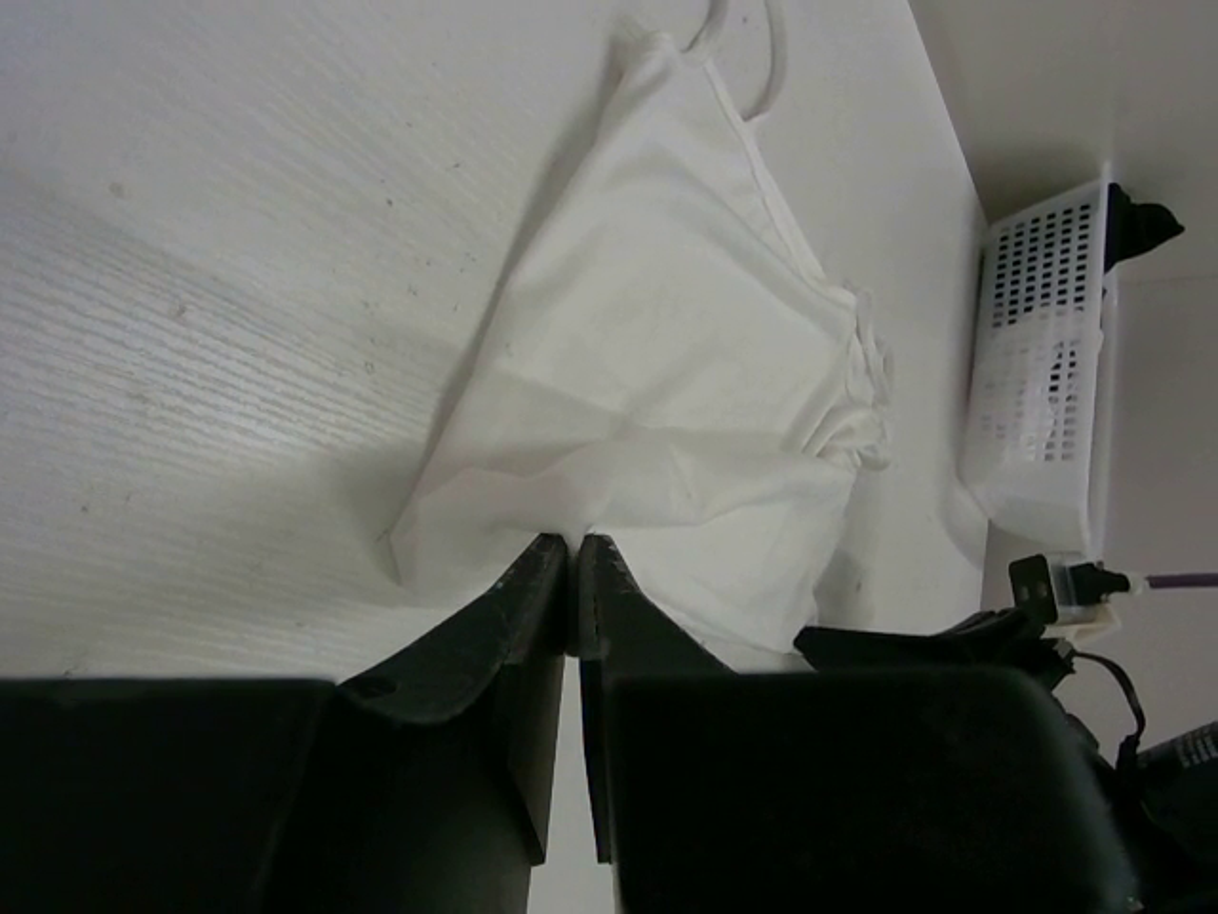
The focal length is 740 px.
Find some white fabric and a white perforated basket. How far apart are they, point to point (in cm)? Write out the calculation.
White fabric: pixel (674, 395), depth ~ 30.5 cm
White perforated basket: pixel (1034, 446), depth ~ 63.9 cm
Difference in the image plane ~ 34.9 cm
Depth difference = 63.9 - 30.5 = 33.4 cm
Distance = sqrt(difference in the image plane**2 + depth difference**2) = sqrt(34.9**2 + 33.4**2) = 48.3 cm
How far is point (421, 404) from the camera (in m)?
0.210
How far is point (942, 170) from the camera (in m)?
0.622
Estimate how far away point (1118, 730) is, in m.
0.733
